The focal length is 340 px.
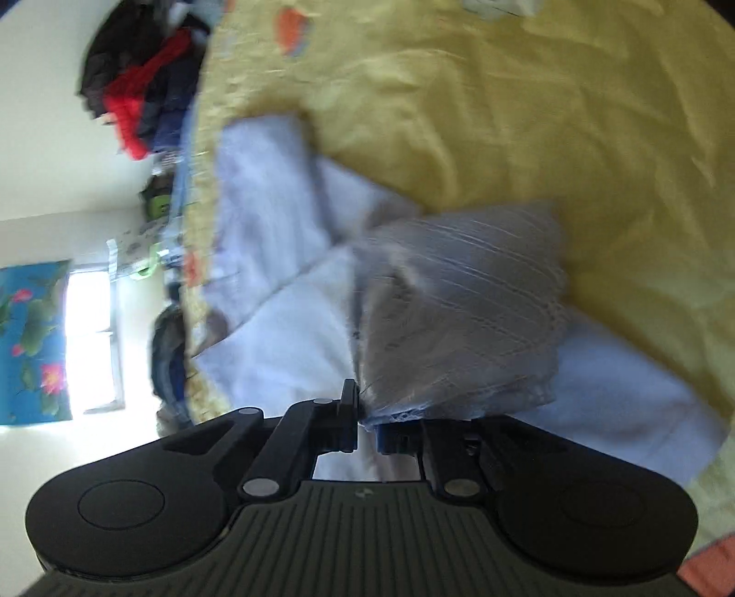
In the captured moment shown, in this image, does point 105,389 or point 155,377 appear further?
point 105,389

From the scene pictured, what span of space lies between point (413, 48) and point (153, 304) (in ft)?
8.253

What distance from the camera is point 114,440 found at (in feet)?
5.312

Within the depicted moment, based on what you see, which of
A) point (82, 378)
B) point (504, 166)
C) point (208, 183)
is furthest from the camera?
point (82, 378)

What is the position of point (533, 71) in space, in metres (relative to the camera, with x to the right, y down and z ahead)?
(0.052, -0.073, 0.077)

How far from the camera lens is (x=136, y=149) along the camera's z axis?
134.7 centimetres

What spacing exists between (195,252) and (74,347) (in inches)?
81.02

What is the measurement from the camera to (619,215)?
67mm

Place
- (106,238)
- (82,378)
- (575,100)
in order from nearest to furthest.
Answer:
(575,100) → (82,378) → (106,238)

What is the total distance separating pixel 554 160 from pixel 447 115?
0.046m

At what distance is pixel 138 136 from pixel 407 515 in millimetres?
1794

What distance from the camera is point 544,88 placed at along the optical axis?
7.6 centimetres

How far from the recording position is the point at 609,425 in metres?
0.071

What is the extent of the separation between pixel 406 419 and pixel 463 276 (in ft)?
0.128

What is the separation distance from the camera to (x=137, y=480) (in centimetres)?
4.8

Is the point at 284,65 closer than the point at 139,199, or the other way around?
the point at 284,65

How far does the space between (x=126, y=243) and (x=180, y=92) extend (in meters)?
1.240

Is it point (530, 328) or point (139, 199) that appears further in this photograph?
point (139, 199)

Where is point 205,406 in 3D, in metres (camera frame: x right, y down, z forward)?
(-0.309, 0.190, 0.603)

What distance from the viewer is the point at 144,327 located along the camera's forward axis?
80.16 inches

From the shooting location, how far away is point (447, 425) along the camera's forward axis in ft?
0.266

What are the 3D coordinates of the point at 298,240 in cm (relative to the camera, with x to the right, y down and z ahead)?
(-3.8, -4.1, 20.0)

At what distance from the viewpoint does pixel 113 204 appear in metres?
2.203
